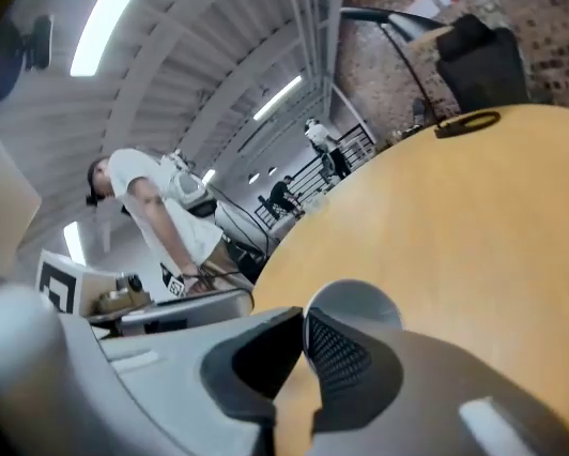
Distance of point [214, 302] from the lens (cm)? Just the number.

11.9

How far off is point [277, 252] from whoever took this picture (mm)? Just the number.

643

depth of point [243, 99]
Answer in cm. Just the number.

291.0

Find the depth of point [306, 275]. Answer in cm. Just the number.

34.9

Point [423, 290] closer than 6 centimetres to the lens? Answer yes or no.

no

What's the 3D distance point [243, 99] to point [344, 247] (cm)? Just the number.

395.7

